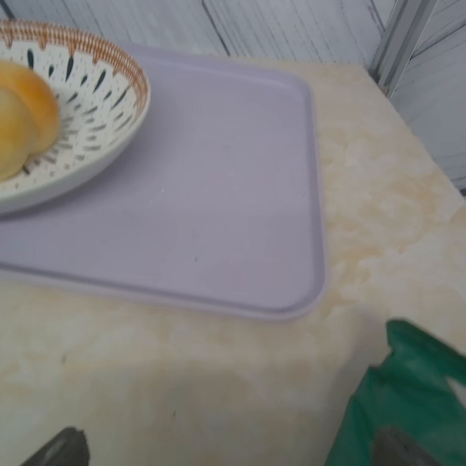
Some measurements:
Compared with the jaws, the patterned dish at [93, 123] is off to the left.
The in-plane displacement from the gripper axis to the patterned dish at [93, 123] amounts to 10 centimeters left and 7 centimeters up.
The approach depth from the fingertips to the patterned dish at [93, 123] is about 17 centimeters.
